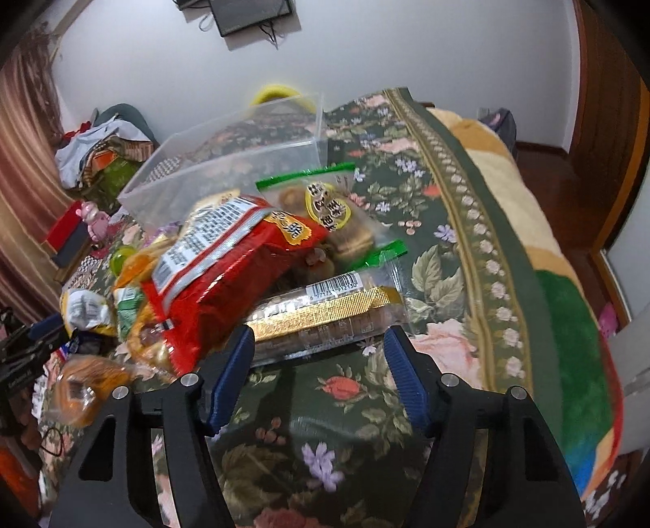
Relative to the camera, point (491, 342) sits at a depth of 11.8 centimeters.
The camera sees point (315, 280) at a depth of 15.8 centimeters.
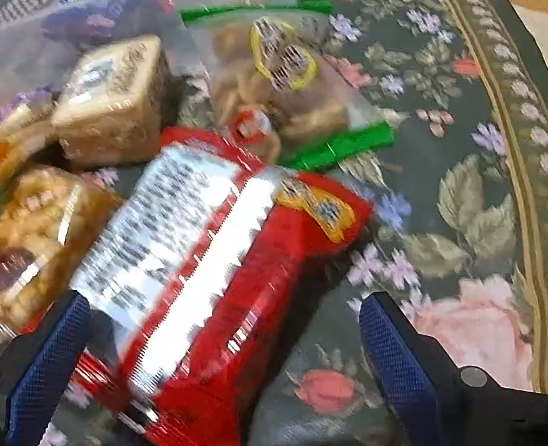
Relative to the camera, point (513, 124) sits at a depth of 16.8 centimeters.
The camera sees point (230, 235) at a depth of 12.4 centimeters.
